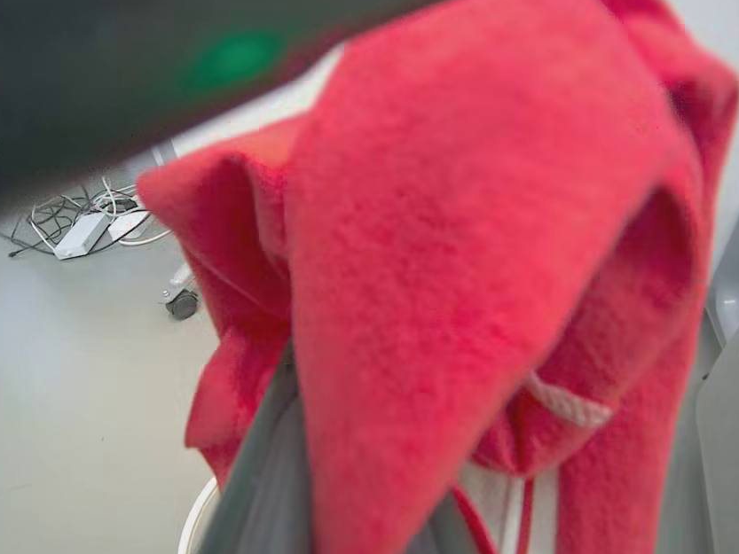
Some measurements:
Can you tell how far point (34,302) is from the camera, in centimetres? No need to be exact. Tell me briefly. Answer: Point (34,302) is at a depth of 100 cm.
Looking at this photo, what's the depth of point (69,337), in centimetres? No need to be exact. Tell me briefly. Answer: The distance between the lens and point (69,337) is 88 cm.
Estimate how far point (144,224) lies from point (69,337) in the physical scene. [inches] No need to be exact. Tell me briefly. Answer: From point (69,337) to point (144,224) it is 17 in.
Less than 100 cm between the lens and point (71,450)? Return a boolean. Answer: True
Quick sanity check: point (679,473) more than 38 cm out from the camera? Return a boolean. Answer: True
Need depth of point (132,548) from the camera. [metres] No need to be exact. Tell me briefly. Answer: From the lens, point (132,548) is about 0.54 m away.
